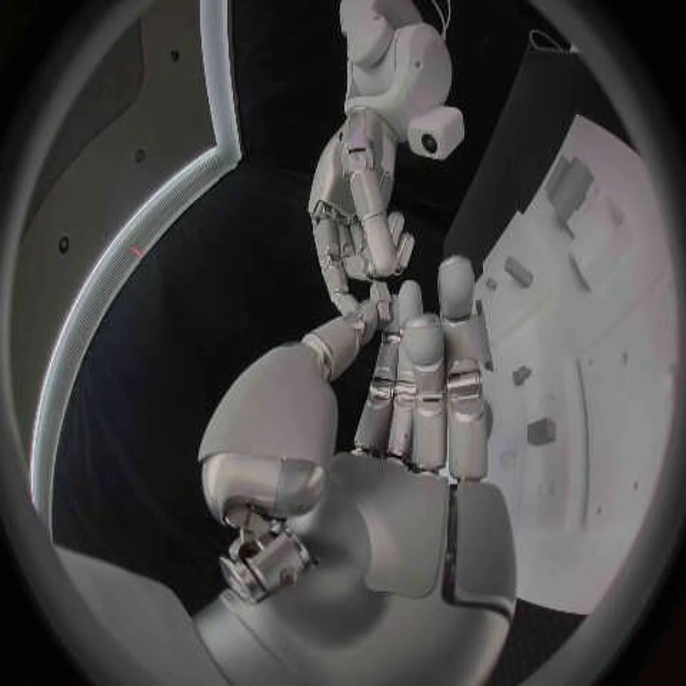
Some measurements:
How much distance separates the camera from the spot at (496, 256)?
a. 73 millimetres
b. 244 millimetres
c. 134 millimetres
b. 244 millimetres

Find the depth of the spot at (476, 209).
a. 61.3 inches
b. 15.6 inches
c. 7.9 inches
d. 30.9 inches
b. 15.6 inches

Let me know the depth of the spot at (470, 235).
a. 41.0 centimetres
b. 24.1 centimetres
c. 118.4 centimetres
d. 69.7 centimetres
a. 41.0 centimetres

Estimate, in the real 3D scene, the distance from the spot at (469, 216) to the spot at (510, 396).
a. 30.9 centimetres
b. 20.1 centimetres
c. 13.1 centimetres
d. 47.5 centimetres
d. 47.5 centimetres

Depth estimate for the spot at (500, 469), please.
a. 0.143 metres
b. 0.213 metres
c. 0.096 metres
a. 0.143 metres

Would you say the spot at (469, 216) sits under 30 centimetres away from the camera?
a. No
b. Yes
a. No

